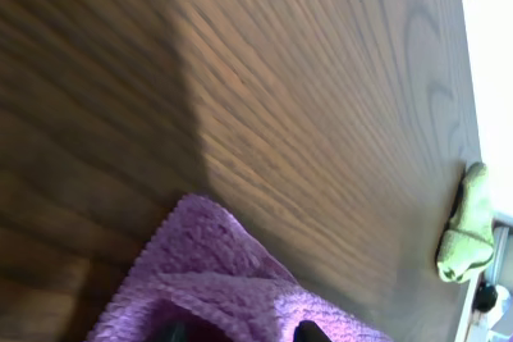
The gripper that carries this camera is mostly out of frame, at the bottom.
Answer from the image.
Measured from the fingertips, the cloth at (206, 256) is 2 inches away.
